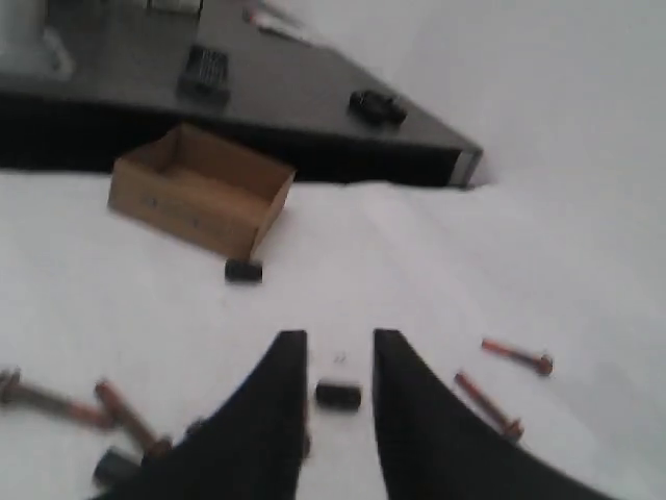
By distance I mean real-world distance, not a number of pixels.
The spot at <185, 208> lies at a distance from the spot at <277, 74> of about 41.8 centimeters.
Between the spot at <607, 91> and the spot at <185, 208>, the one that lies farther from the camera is the spot at <607, 91>.
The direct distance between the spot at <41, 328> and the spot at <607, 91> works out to 74.9 centimeters.
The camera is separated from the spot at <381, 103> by 75.5 centimeters.
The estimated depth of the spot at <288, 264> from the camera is 41.3 centimeters.
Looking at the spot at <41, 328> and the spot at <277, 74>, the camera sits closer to the spot at <41, 328>.
